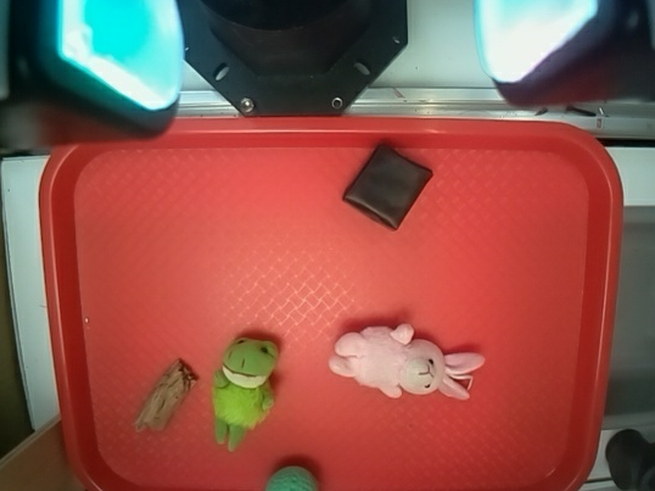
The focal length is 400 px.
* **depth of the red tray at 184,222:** 287 millimeters.
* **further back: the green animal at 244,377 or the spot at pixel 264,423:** The spot at pixel 264,423.
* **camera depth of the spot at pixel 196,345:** 296 millimeters.
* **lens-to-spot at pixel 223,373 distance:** 269 millimeters.
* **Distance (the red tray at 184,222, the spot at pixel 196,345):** 91 millimeters.
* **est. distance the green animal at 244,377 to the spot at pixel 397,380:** 102 millimeters.
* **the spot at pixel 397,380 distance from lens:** 269 millimeters.
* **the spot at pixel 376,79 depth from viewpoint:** 257 millimeters.
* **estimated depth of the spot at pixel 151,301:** 294 millimeters.
